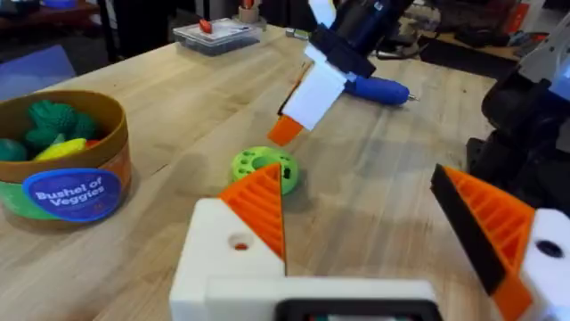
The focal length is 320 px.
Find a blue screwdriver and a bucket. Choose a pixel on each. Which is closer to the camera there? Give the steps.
Blue screwdriver: pixel (377, 89), depth ≈ 63.4 cm
Bucket: pixel (68, 188), depth ≈ 29.5 cm
Comparison: 29.5 < 63.4
Closer: bucket
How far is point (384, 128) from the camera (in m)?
0.578
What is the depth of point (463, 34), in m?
1.745
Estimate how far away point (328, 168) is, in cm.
46.4
